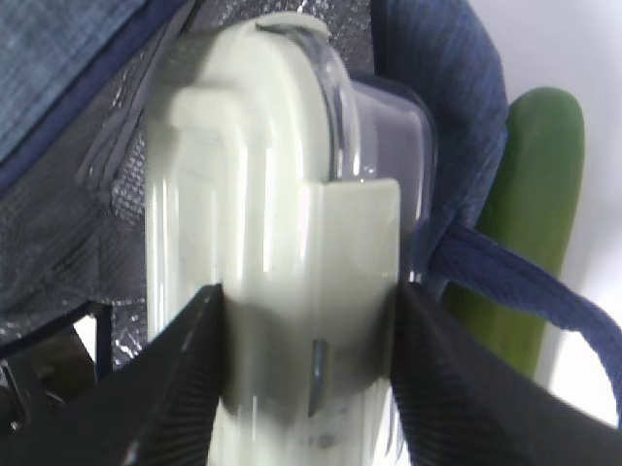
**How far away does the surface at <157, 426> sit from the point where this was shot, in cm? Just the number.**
6.5

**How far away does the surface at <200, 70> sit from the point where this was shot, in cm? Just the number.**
11.7

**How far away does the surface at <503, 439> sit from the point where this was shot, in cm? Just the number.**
6.1

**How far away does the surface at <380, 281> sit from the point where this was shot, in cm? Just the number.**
9.9

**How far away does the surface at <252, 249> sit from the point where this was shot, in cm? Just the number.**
9.8

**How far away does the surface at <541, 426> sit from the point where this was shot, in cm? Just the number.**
6.3

